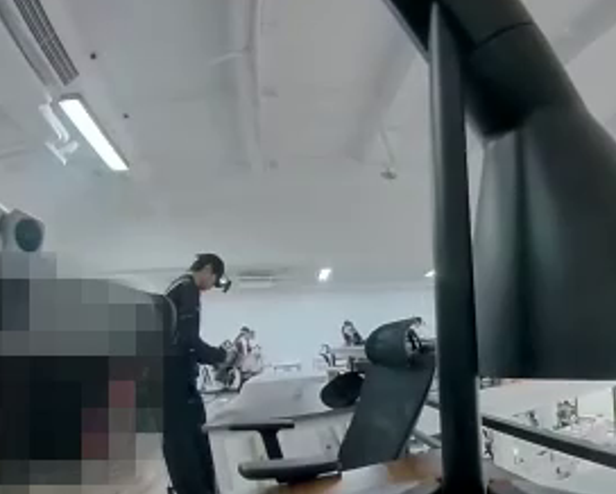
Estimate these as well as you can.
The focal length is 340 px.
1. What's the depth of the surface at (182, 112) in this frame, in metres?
4.08
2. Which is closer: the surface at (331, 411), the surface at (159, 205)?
surface at (331, 411)
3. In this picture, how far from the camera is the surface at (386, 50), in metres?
3.31
